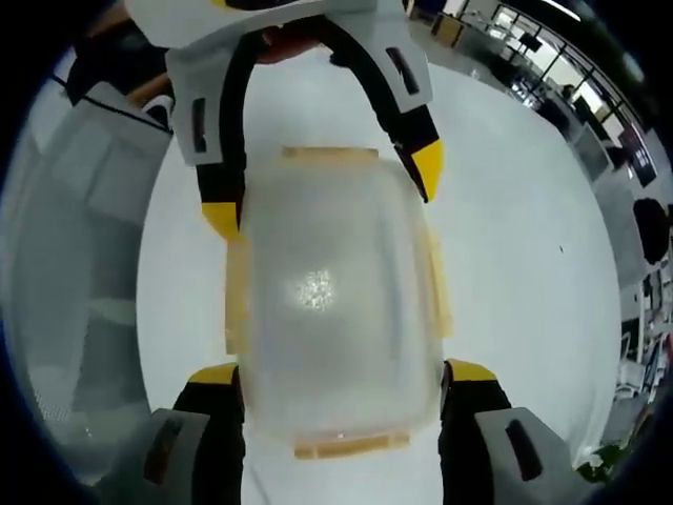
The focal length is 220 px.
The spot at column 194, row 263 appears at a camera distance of 169 mm.
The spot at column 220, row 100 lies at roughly 63 mm from the camera.
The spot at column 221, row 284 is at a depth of 168 mm.
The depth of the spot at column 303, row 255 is 152 mm.
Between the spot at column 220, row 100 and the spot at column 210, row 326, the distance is 163 mm.
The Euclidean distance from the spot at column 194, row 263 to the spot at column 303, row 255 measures 107 mm.
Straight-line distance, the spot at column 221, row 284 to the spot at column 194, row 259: 38 mm.
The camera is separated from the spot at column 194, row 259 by 170 mm.
